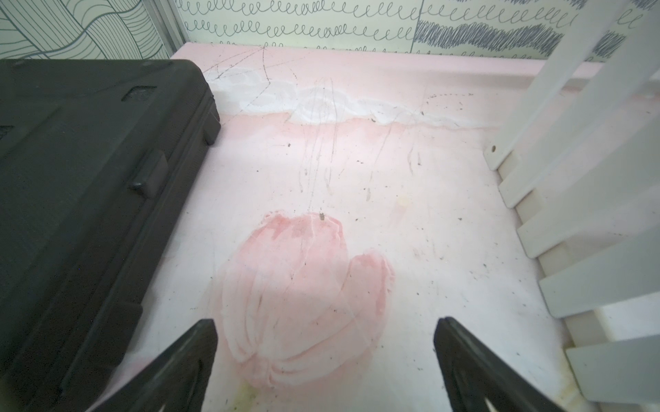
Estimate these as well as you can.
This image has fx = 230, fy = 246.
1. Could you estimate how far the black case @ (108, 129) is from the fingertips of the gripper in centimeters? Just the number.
17.3
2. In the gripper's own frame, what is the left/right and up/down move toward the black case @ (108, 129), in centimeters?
left: 13.7 and up: 6.0
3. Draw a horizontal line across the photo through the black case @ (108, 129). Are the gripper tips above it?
no
